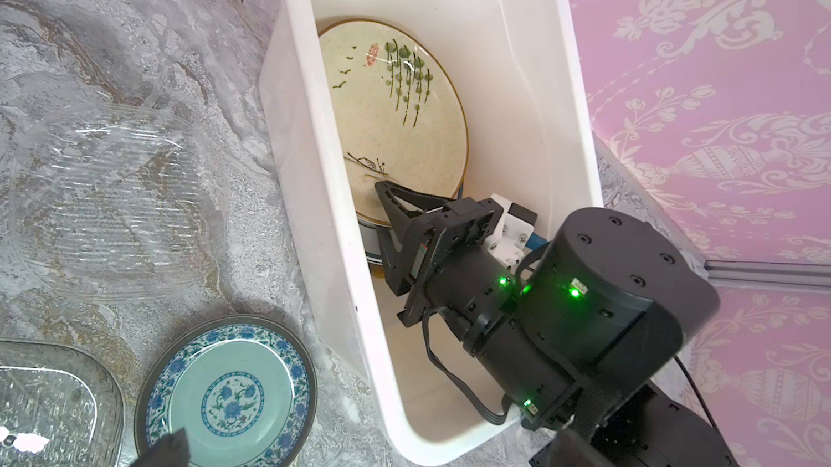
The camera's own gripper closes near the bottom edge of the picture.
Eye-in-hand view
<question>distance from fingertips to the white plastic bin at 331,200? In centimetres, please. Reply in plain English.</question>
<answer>Measured at the fingertips, my distance to the white plastic bin at 331,200 is 13.0 centimetres.</answer>
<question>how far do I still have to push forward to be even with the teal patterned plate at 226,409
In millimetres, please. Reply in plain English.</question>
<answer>For the fingertips to be even with the teal patterned plate at 226,409, the arm must advance 178 millimetres.</answer>
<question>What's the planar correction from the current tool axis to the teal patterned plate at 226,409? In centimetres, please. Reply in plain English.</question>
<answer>Aligning the claw with the teal patterned plate at 226,409 in the gripper frame takes 12.6 centimetres to the left and 19.4 centimetres down.</answer>
